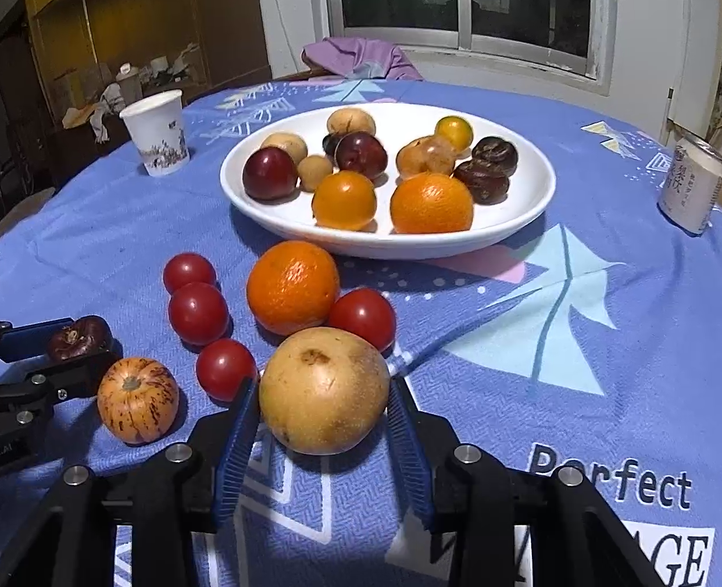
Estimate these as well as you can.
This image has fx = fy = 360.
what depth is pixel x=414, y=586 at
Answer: Roughly 9.2 centimetres from the viewpoint.
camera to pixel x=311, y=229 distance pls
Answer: That's 17.5 centimetres.
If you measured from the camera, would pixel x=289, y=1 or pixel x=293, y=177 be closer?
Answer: Going with pixel x=293, y=177.
